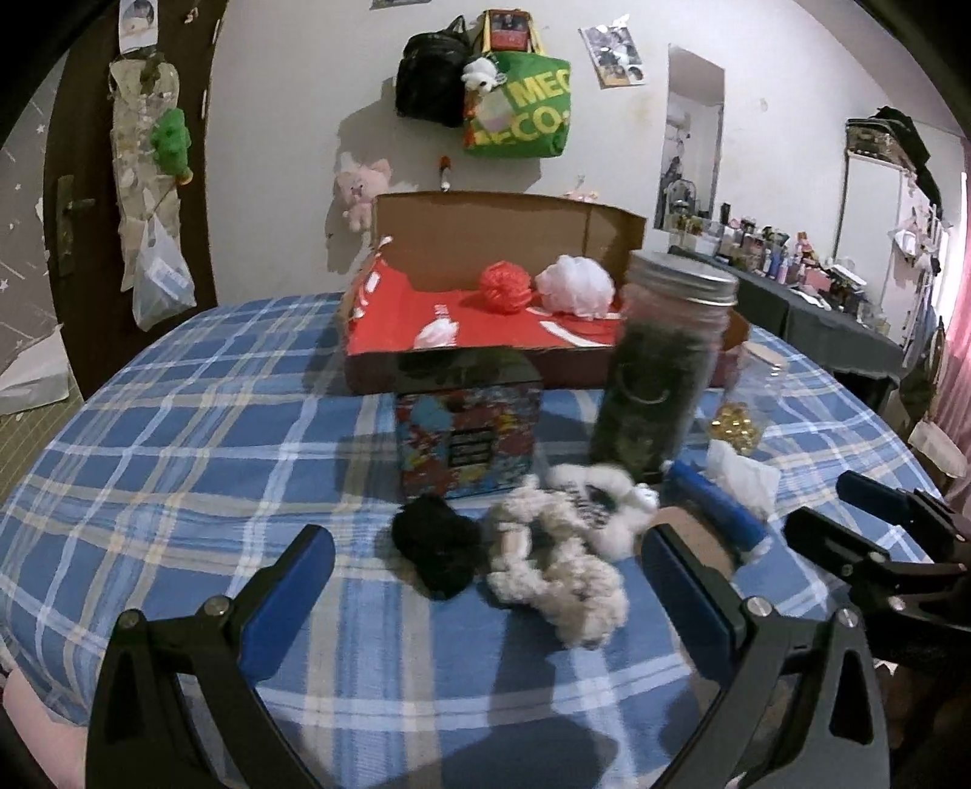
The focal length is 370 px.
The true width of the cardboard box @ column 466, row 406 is 6.6 centimeters.
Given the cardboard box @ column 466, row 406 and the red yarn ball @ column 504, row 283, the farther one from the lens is the red yarn ball.
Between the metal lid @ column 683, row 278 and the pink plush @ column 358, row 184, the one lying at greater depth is the pink plush.
